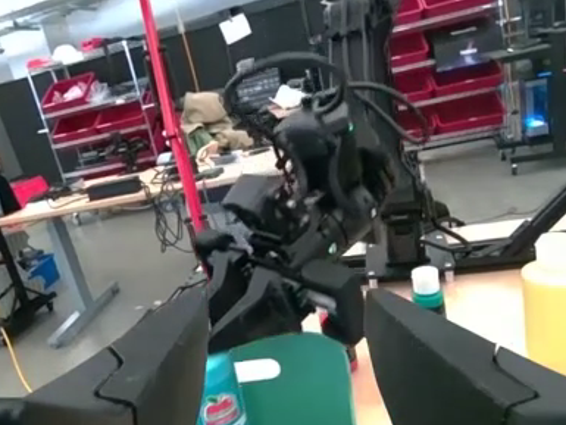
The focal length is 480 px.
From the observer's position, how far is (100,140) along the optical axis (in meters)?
4.636

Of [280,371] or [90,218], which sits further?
[90,218]

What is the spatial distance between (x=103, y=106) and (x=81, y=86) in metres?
0.297

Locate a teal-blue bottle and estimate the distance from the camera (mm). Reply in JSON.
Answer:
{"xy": [219, 421], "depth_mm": 355}

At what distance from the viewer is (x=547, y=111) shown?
374.9 centimetres

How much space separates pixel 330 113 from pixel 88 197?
6.959 feet

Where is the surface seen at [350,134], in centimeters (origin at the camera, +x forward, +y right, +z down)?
(39.8, 5.4, -6.3)

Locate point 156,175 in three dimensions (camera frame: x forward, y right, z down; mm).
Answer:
(2371, -641, -185)

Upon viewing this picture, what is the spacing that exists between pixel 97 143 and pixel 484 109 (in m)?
3.576

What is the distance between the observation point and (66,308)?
3.013 meters

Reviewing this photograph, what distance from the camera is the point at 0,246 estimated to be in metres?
2.735

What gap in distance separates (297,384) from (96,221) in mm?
4994

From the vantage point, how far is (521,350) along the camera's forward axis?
0.518 metres

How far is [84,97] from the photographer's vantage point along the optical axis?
4.575 metres

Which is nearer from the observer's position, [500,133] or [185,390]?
[185,390]

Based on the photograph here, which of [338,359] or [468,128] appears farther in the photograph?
[468,128]

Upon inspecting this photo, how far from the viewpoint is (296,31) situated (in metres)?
4.615

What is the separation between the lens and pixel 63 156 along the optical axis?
15.740 ft
